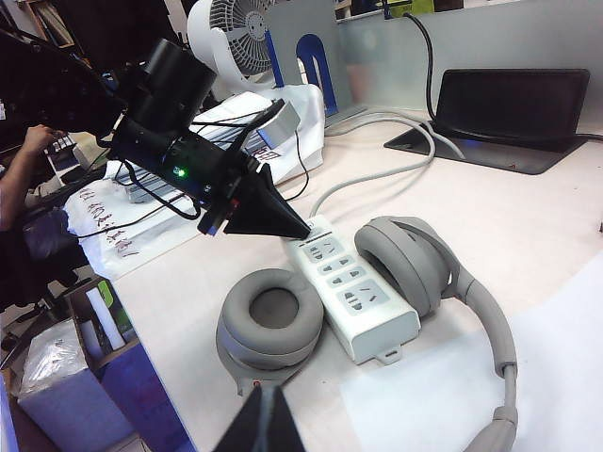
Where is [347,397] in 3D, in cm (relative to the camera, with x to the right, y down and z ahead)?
(2.8, 12.3, 30.4)

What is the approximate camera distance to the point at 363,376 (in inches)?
12.46

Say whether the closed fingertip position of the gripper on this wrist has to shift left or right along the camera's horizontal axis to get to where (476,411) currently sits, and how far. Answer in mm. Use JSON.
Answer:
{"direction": "right", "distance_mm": 115}

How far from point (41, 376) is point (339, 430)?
1.214m

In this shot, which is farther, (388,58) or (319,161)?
(388,58)

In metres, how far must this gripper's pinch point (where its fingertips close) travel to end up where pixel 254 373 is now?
0.234

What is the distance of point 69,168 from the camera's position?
1.191m

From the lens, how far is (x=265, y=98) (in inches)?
33.02

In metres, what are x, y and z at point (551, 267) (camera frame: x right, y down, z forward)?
(0.205, 0.036, 0.361)

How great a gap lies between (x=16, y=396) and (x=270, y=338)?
1.197 meters

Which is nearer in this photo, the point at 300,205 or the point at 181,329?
the point at 181,329

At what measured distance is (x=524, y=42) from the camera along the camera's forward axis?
582mm

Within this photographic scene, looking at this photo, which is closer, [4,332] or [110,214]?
[110,214]

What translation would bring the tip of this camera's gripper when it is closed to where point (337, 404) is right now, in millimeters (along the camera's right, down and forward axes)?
(31, 89, 206)

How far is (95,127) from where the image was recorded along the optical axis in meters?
0.361

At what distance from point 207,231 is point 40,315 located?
166.9cm

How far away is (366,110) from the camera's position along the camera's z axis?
88.4 centimetres

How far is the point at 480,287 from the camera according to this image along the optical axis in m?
0.301

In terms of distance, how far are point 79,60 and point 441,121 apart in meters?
0.528

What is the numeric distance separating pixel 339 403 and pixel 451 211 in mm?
264

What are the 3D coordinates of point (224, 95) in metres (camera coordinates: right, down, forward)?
(-0.227, -0.357, 1.186)

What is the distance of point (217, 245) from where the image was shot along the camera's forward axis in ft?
1.828

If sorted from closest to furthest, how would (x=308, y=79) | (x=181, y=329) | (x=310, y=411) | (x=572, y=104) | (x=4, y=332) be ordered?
(x=310, y=411) < (x=181, y=329) < (x=572, y=104) < (x=308, y=79) < (x=4, y=332)

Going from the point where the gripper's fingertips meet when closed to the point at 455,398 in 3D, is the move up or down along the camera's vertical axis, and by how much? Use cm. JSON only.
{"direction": "down", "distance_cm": 7.7}

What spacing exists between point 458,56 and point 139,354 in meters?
0.980

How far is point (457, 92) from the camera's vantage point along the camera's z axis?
2.174 feet

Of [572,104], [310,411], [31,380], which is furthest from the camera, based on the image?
[31,380]
